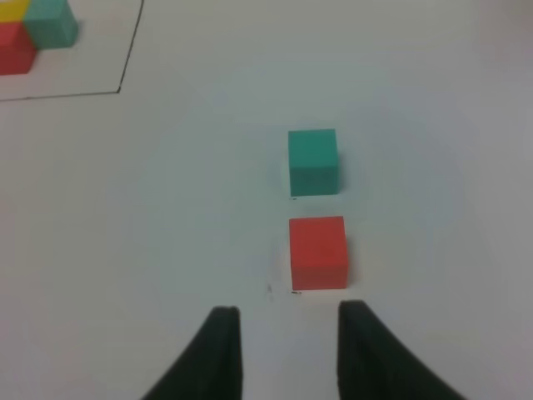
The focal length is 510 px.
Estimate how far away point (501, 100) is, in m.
0.482
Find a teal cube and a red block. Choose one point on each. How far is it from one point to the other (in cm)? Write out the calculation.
Teal cube: at (313, 154), depth ~ 40.2 cm
Red block: at (319, 247), depth ~ 35.4 cm
Difference in the image plane ~ 7.0 cm
Depth difference = 40.2 - 35.4 = 4.8 cm
Total distance = sqrt(difference in the image plane**2 + depth difference**2) = sqrt(7.0**2 + 4.8**2) = 8.5 cm
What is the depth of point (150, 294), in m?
0.382
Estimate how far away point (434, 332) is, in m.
0.354
